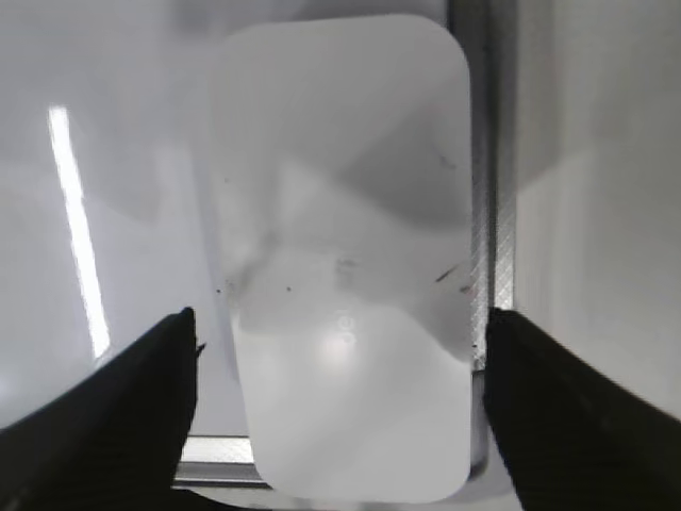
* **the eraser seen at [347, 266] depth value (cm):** 13.8
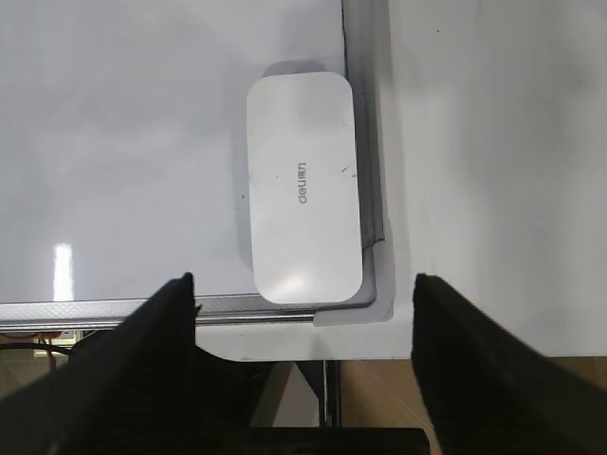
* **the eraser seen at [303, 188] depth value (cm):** 26.6
